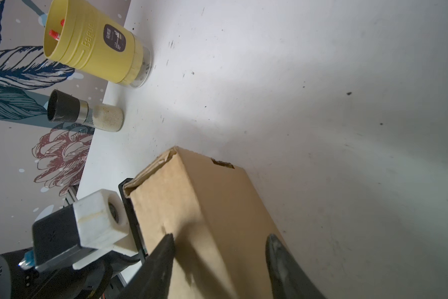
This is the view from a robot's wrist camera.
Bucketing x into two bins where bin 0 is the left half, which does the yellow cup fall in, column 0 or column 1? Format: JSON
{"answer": "column 0"}
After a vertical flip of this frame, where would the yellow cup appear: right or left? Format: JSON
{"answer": "left"}
